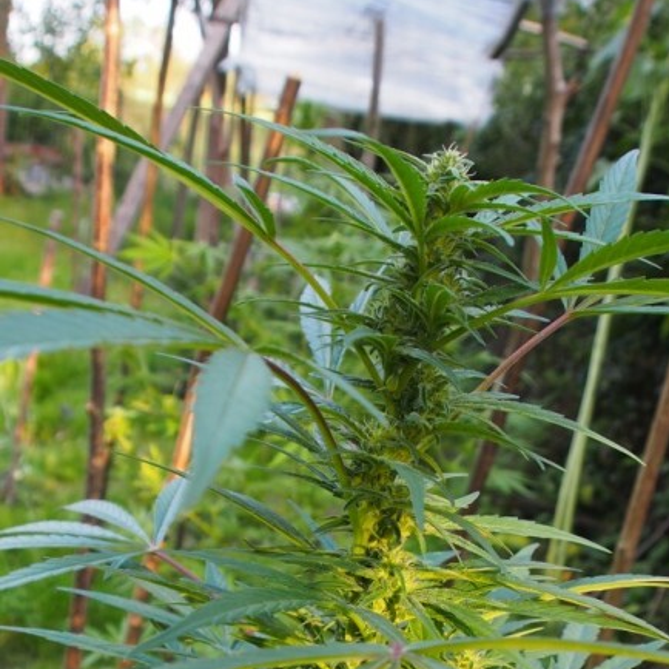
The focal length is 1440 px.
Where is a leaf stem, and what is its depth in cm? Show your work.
Position in the image: (315, 415)
Opposite edges: (270, 359), (347, 481)
Span in pixels = sqrt((347 - 270)**2 + (481 - 359)**2) = 144 px
Real span ~ 5.6 cm
Distance from the camera = focal length * real span / span in pixels = 1440 * 5.6 / 144 = 56.0 cm
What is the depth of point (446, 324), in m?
0.612
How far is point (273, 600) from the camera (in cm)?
55.0
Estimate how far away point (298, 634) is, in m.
0.622
